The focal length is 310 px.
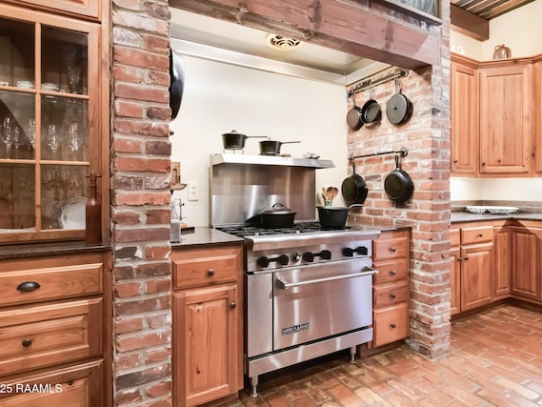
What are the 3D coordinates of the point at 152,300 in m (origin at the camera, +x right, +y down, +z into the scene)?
(-0.51, 0.42, 1.37)

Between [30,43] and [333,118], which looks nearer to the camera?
[30,43]

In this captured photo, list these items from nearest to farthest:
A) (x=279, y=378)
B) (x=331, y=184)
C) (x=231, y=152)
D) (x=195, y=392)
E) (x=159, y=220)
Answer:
(x=159, y=220) → (x=195, y=392) → (x=279, y=378) → (x=231, y=152) → (x=331, y=184)

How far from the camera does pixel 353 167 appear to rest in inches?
114

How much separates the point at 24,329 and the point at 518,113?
14.2ft

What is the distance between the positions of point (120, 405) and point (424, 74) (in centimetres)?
261

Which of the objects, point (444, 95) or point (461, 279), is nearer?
point (444, 95)

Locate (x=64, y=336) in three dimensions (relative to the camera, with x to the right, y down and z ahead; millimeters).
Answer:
(-863, 558, 1342)

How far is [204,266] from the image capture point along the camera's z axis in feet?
5.37

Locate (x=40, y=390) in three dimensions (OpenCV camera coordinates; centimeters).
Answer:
(-94, 76, 131)

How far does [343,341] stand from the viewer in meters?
2.06

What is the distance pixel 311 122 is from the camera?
2.85m

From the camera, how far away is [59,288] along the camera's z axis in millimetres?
1319

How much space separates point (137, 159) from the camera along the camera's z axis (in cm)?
134

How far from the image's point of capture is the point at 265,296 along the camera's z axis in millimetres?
1798

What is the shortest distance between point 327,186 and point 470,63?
6.72 ft

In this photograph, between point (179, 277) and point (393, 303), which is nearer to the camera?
point (179, 277)

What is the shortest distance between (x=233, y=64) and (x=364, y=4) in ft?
3.50

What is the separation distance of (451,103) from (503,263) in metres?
1.68

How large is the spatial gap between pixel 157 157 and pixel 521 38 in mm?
4311

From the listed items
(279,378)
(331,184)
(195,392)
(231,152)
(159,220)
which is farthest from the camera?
(331,184)

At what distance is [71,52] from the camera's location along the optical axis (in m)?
1.64

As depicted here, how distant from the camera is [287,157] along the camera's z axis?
7.79 feet
